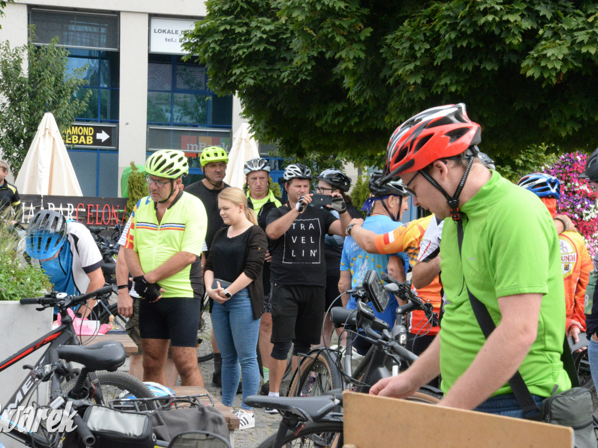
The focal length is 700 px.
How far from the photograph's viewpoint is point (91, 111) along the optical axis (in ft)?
89.3

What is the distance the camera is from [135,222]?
5.56 m

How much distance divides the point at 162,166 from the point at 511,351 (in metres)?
3.97

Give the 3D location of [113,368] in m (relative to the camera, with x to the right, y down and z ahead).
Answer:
(-0.95, 0.74, 3.57)

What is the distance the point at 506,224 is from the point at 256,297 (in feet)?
13.4

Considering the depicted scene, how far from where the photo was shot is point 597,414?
20.0 ft

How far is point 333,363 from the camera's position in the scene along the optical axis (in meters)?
4.64

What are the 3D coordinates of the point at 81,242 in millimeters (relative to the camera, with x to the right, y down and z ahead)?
(-1618, 136, 5189)

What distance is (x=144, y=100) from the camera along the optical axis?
27.0 m

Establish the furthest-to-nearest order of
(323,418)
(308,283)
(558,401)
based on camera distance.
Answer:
(308,283) > (323,418) > (558,401)

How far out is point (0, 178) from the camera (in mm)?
11077

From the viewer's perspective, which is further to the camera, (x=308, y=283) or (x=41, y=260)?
(x=308, y=283)

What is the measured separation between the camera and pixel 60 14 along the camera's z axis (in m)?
26.4

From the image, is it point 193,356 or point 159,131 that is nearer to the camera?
point 193,356

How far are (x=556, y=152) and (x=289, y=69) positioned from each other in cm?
434

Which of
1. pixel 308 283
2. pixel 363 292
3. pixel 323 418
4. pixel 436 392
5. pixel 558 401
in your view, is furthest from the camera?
pixel 308 283

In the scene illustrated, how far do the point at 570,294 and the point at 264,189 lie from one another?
12.5 feet

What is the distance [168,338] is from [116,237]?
314 inches

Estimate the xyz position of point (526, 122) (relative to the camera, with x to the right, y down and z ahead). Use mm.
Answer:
(2781, -1238, 8489)

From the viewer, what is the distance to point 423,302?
4.43 metres

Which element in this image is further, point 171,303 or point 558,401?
point 171,303

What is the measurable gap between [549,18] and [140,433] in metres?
6.31

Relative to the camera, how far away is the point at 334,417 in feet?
9.97
